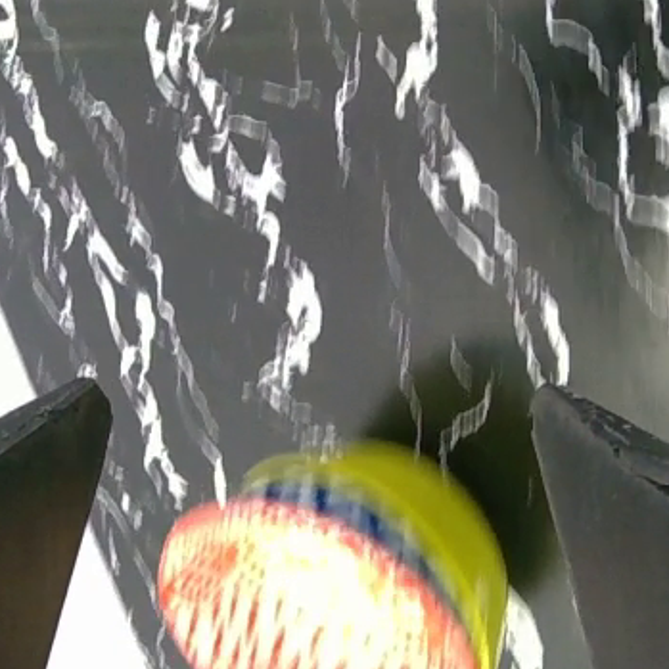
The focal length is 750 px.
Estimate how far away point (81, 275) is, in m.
0.396
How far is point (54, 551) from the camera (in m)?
0.114
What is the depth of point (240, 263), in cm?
31.8
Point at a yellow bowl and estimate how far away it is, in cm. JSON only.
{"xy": [347, 585], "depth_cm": 21.8}
